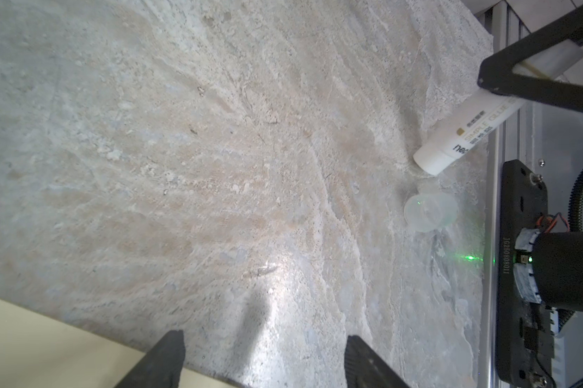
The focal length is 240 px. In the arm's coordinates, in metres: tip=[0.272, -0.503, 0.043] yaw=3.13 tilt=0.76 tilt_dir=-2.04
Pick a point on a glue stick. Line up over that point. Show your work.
Glue stick: pixel (465, 135)
Spot straight below the gripper: (237, 322)
Gap right in the picture ≈ 0.151 m
Gap up in the picture ≈ 0.109 m
Picture right, in the arm's axes = (cos(yaw), sin(yaw)) = (cos(3.13), sin(3.13)) = (-1.000, 0.012)
Picture up, in the arm's axes = (-sin(yaw), cos(yaw)) = (-0.012, -1.000)
Move = gap right × picture right + gap up × picture up = 0.151 × (-1.000, 0.012) + 0.109 × (-0.012, -1.000) = (-0.152, -0.107) m
New position = tip + move = (0.272, -0.503) + (-0.152, -0.107) = (0.120, -0.610) m
Distance to move = √((-0.152)² + (-0.107)²) = 0.186 m
Lined up before moving (within 0.02 m)? 0.186 ≥ 0.02, so no
